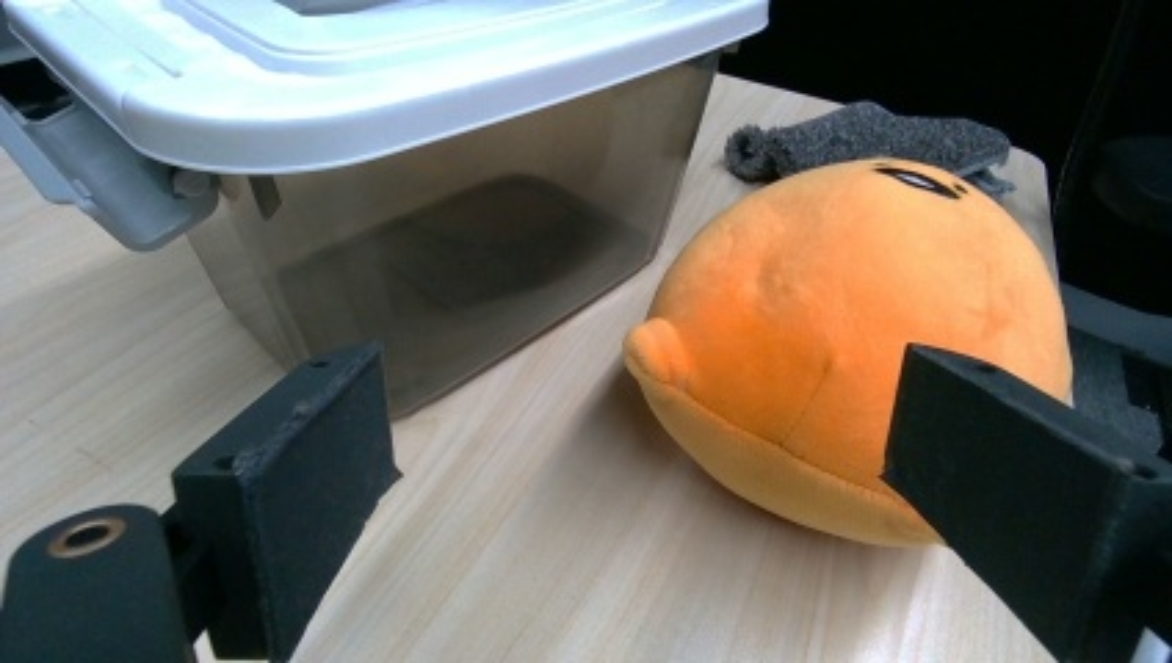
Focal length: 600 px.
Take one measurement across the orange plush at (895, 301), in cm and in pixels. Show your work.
True span ≈ 12.3 cm
Edges: (726, 485), (989, 200)
Span in the image = √((989 − 726)² + (485 − 200)²) = 388 px
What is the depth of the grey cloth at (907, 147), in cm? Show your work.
True span ≈ 18.8 cm
Edges: (731, 137), (1007, 153)
Span in the image = √((1007 − 731)² + (153 − 137)²) = 276 px
Distance = focal length × true span / span in the image = 600 × 18.8 / 276 = 40.9 cm
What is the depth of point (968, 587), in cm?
20.0
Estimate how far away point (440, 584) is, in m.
0.190
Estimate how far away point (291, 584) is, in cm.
6.7
